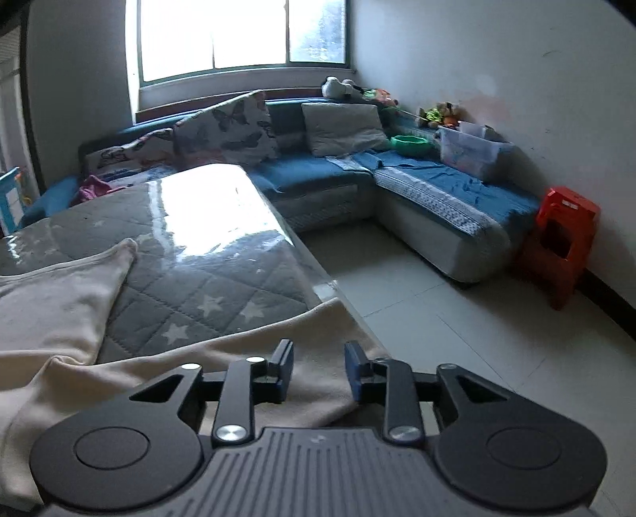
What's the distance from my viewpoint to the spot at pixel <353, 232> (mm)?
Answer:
That's 1654 millimeters.
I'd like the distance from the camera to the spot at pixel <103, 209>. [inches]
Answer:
16.6 inches or so.
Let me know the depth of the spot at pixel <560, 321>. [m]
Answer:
The depth is 1.053 meters.
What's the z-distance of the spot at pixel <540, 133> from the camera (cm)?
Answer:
That's 112.2 centimeters.
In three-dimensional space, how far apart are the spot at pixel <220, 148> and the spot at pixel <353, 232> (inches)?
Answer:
About 37.5 inches.
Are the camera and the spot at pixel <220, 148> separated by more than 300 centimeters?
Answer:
no
